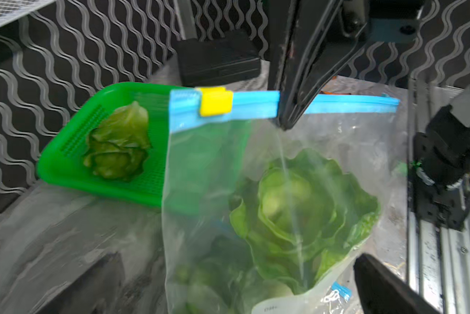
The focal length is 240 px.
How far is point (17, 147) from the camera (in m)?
0.498
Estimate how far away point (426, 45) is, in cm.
60.2
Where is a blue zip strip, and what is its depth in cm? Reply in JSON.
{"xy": [254, 104], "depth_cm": 11.2}
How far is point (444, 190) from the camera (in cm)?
44.3
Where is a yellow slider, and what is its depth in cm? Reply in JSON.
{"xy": [217, 102], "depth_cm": 10.1}
